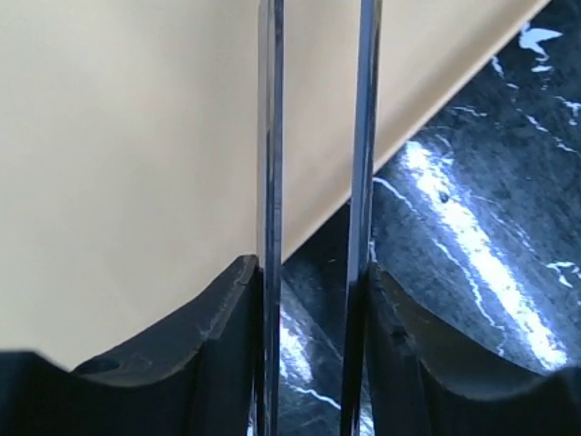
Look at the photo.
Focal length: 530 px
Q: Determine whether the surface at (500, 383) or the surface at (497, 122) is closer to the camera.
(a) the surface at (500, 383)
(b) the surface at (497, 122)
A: (a) the surface at (500, 383)
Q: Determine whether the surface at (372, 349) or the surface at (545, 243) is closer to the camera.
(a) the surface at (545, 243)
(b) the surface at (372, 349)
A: (b) the surface at (372, 349)
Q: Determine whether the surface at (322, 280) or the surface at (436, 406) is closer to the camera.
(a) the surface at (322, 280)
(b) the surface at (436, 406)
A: (b) the surface at (436, 406)
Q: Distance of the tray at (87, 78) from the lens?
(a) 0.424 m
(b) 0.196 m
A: (b) 0.196 m
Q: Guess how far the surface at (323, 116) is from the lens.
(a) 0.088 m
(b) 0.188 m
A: (b) 0.188 m
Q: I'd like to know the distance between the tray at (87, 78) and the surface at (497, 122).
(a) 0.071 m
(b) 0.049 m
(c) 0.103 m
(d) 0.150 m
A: (d) 0.150 m
